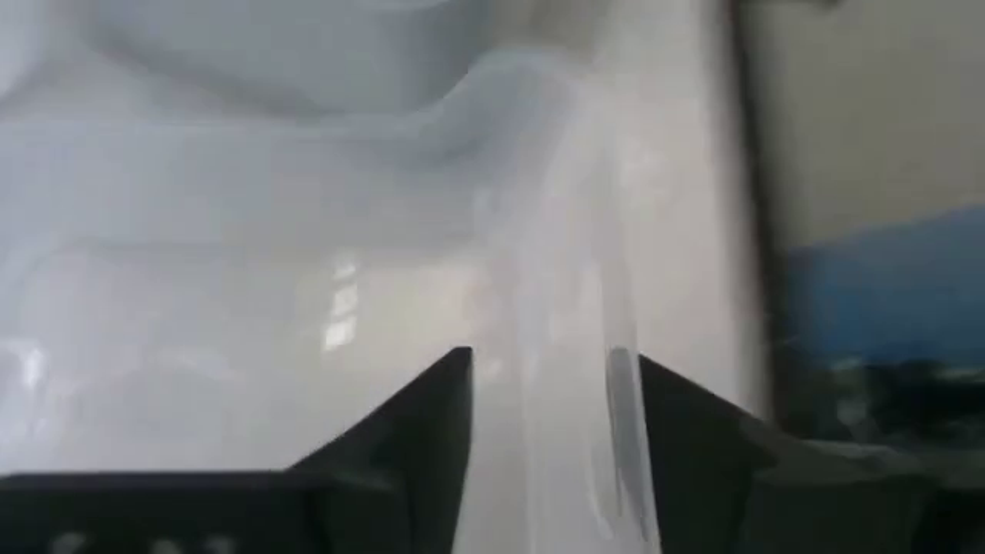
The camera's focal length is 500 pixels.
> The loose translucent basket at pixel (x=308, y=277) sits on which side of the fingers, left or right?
left
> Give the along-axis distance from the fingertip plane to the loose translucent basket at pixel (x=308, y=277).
about 69 mm
